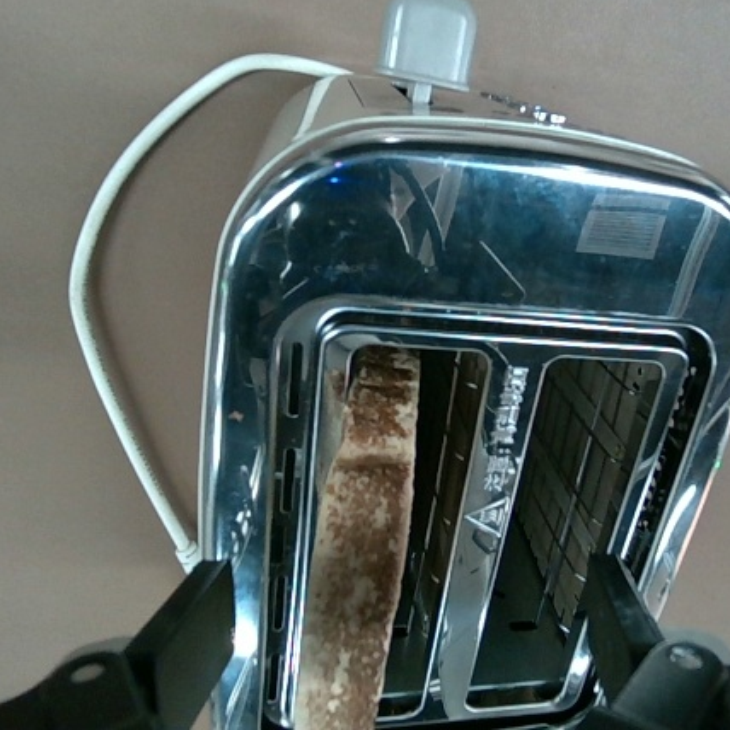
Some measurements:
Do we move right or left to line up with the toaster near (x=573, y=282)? For the toaster near (x=573, y=282), it's right.
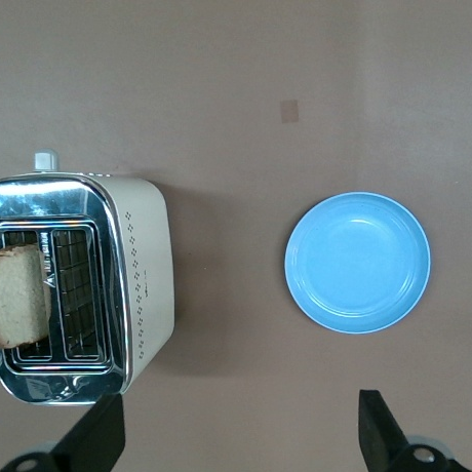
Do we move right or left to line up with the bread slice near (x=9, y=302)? For the bread slice near (x=9, y=302), it's left.
